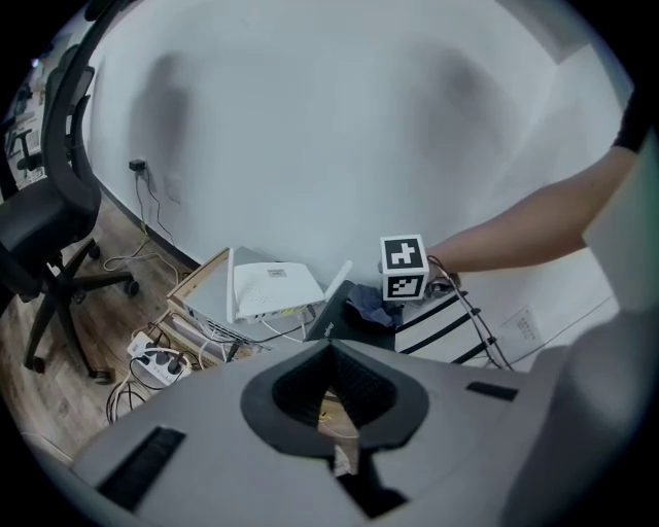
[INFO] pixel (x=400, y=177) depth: 285 mm
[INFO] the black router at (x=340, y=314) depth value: 300 mm
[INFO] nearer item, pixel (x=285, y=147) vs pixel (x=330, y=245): pixel (x=285, y=147)
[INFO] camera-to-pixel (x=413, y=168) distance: 269 mm
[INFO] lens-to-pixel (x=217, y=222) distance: 431 mm
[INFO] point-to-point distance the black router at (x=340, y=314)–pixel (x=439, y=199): 329 mm
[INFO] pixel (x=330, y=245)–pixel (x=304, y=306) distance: 173 mm
